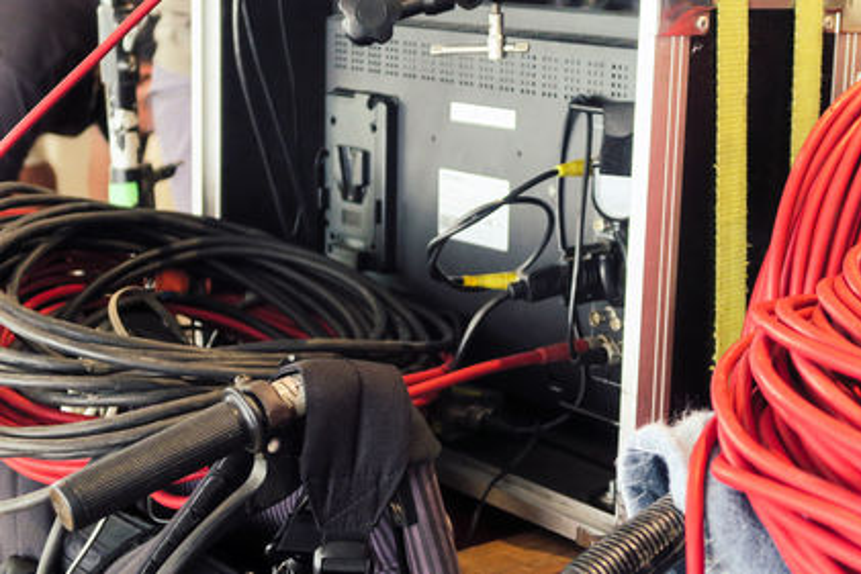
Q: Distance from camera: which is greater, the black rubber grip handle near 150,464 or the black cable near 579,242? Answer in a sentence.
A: In terms of distance to the camera, between the black rubber grip handle near 150,464 and the black cable near 579,242 the larger belongs to the black cable.
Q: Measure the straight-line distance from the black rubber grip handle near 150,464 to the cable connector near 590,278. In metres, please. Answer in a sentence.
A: Taking depth into account, the black rubber grip handle near 150,464 and the cable connector near 590,278 are 0.50 m apart.
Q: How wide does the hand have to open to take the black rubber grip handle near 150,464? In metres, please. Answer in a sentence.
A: Width-wise, the black rubber grip handle near 150,464 comes in at 0.03 m.
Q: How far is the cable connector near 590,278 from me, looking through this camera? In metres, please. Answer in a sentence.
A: In camera coordinates, the cable connector near 590,278 has a depth of 1.58 m.
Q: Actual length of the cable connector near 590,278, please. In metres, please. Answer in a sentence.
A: Measured along its longest side, the cable connector near 590,278 is about 0.09 m.
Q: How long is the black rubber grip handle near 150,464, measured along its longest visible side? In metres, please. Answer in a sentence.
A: The longest measurement of the black rubber grip handle near 150,464 is around 0.13 m.
